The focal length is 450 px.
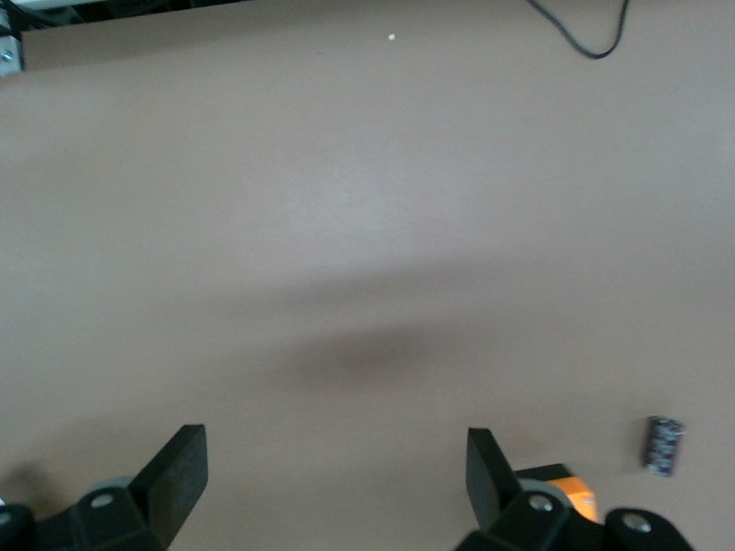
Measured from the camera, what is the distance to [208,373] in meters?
0.514

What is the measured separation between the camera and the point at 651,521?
94 millimetres

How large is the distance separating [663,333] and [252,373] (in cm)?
48.3

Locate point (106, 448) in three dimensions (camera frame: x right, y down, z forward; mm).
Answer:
(-312, 202, 520)

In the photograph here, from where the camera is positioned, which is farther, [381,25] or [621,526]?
[381,25]

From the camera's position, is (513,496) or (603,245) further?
(603,245)

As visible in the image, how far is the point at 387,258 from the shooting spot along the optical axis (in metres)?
0.505

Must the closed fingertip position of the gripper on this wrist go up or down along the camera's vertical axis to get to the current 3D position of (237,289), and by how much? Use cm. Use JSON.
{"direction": "up", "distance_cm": 4.5}

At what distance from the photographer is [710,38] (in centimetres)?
48.8

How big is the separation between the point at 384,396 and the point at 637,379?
0.301 metres

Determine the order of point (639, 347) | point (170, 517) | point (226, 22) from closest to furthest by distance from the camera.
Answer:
point (170, 517) < point (226, 22) < point (639, 347)

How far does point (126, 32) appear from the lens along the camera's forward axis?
0.479 m

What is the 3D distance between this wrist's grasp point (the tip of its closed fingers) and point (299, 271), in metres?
0.354

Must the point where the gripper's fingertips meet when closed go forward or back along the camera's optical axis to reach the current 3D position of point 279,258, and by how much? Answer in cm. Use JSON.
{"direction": "forward", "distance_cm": 33.9}

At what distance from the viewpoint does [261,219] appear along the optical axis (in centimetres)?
49.9

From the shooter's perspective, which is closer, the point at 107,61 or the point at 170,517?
the point at 170,517

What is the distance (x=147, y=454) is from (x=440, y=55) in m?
0.568

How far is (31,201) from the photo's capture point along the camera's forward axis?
1.618ft

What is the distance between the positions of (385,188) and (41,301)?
1.353 feet

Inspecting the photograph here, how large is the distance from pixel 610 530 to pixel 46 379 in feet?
1.971

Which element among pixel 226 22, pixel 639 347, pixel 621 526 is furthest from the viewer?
pixel 639 347

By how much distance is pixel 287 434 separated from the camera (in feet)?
1.711

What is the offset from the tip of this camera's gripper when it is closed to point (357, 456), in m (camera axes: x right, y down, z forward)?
(-0.004, 0.152, 0.361)

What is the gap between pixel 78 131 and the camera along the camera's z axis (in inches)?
19.19

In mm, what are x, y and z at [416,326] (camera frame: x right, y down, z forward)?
(53, 57, 512)

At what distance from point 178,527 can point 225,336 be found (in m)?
0.398

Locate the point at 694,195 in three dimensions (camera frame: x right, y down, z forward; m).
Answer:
(0.370, -0.093, 0.503)
